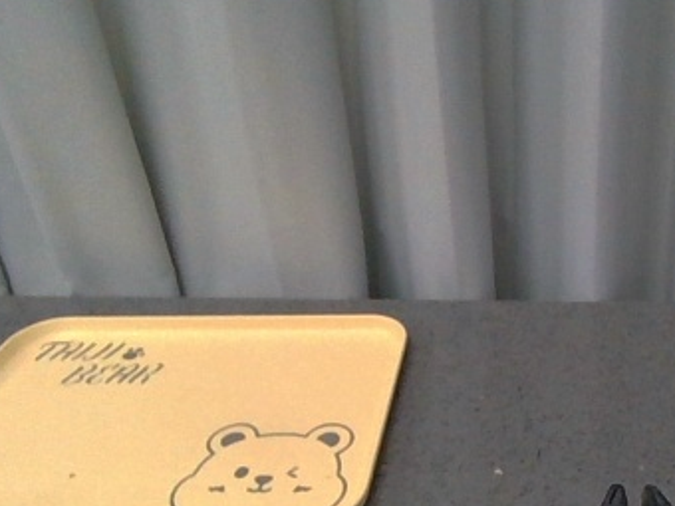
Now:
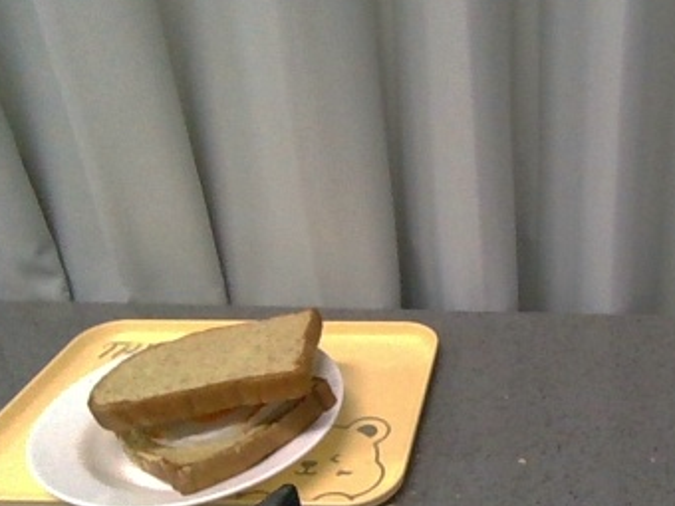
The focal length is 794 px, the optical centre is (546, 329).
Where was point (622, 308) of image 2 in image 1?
[606, 295]
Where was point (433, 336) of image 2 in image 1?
[402, 330]
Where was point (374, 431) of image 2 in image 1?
[336, 440]
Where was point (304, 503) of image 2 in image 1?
out of view
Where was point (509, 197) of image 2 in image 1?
[482, 178]
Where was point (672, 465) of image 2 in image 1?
[662, 473]
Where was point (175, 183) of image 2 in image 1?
[116, 167]
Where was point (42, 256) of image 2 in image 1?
out of view
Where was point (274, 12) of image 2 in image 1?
out of view
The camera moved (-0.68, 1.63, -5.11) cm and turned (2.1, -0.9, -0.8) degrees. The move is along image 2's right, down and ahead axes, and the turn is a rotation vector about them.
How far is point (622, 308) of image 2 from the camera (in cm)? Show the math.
Match in image 1: (606, 295)
Lens distortion: small
With the camera's turn undone = (606, 295) rotated by (-2.1, 0.9, 0.8) degrees = (619, 325)
Shift in y = 325 − 308 = 17 px
Pixels from centre = 325 − 329 = -4 px
Depth = (focal length × move down − pixels from centre × move ahead) ÷ shift = (794 × 1.63 − (-4) × (-5.11)) ÷ 17 = (1294.22 − 20.44) ÷ 17 = 1273.78 ÷ 17 = 74.9 cm
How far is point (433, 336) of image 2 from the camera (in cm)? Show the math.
Match in image 1: (402, 330)
Lens distortion: small
With the camera's turn undone = (402, 330) rotated by (-2.1, 0.9, 0.8) degrees = (415, 357)
Shift in y = 357 − 336 = 21 px
Pixels from centre = 357 − 329 = 28 px
Depth = (focal length × move down − pixels from centre × move ahead) ÷ shift = (794 × 1.63 − 28 × (-5.11)) ÷ 21 = (1294.22 − (-143.08)) ÷ 21 = 1437.3 ÷ 21 = 68.4 cm
